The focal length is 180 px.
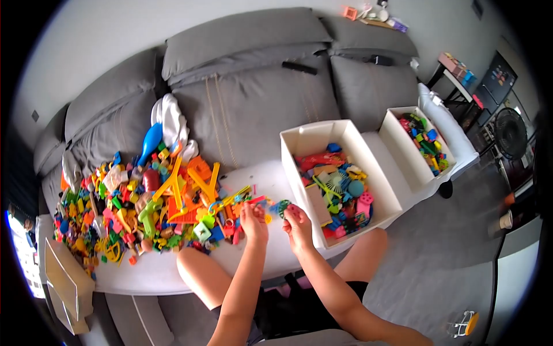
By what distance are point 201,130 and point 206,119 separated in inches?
1.98

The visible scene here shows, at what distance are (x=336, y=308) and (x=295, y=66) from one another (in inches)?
33.75

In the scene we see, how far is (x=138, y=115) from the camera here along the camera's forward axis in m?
0.550

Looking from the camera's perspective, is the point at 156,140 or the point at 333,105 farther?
the point at 333,105

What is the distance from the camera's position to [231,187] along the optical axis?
2.270 ft

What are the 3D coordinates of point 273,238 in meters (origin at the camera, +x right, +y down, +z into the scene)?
(-0.011, 0.219, 0.577)

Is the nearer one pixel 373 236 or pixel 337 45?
pixel 373 236

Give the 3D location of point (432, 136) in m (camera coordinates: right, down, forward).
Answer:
(0.815, -0.199, 0.644)

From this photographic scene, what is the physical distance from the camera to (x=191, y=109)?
625mm

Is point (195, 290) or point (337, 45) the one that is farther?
point (337, 45)

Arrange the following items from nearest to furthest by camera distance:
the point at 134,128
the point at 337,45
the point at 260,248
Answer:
the point at 260,248
the point at 134,128
the point at 337,45

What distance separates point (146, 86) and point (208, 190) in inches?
21.00

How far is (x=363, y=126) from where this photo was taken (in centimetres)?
83.3

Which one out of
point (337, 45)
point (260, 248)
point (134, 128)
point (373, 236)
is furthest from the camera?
point (337, 45)

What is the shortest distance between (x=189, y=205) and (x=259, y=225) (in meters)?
0.316

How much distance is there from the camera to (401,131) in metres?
0.646

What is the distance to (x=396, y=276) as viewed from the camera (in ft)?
2.805

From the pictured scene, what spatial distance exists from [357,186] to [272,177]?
33.8cm

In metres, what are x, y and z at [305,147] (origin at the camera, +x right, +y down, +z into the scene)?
(0.115, -0.109, 0.702)

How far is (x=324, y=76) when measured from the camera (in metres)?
0.717

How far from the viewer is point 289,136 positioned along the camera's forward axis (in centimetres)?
63.4

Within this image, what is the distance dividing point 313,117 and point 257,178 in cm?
33.8

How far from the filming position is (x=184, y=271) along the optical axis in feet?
1.531
